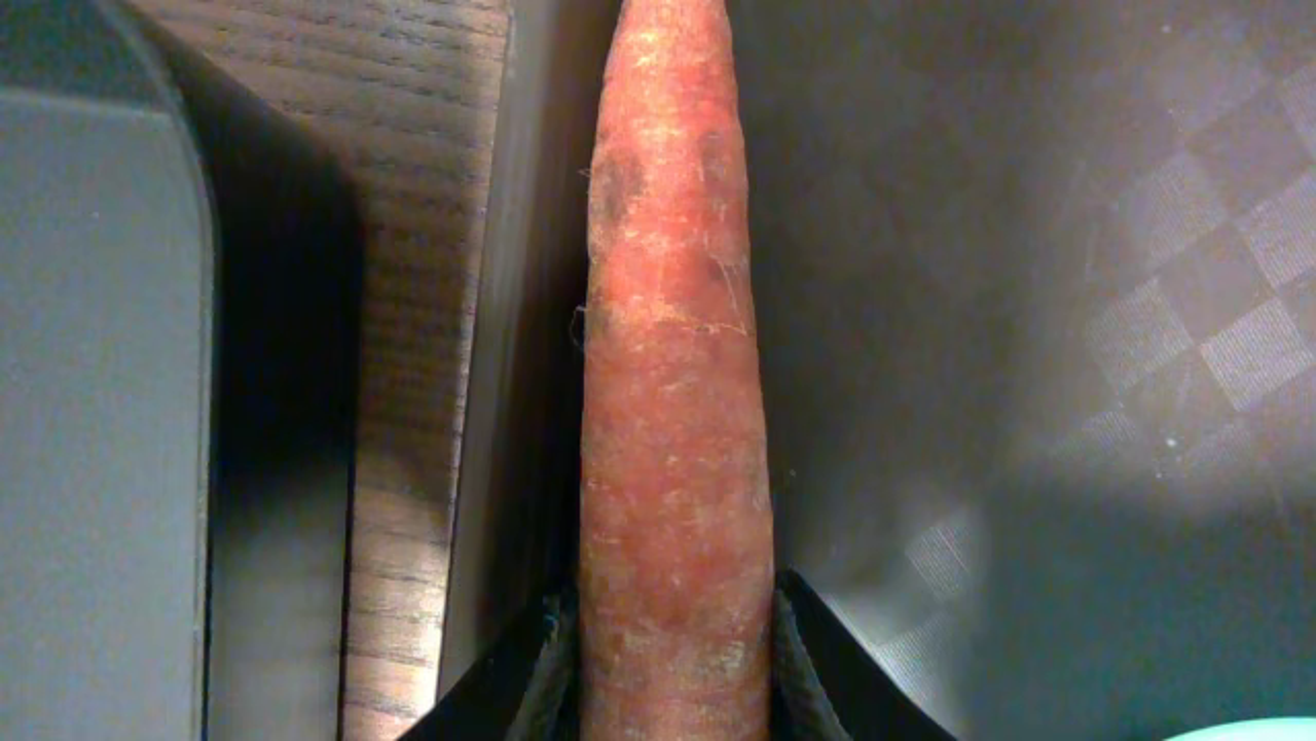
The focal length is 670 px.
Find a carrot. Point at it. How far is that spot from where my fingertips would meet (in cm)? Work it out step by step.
Where the fingertips would meet: pixel (656, 608), depth: about 9.5 cm
Carrot: pixel (673, 451), depth: about 7.7 cm
Ahead = object depth - fingertip depth = 7.7 - 9.5 = -1.8 cm
Right of the fingertips: about 0.2 cm
Down from the fingertips: about -2.5 cm
Straight-line distance = sqrt(ahead^2 + right^2 + down^2) = sqrt((-1.8)^2 + 0.2^2 + (-2.5)^2) = 3.1 cm
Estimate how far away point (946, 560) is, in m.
0.10
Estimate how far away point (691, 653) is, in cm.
7.5
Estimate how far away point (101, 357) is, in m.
0.10
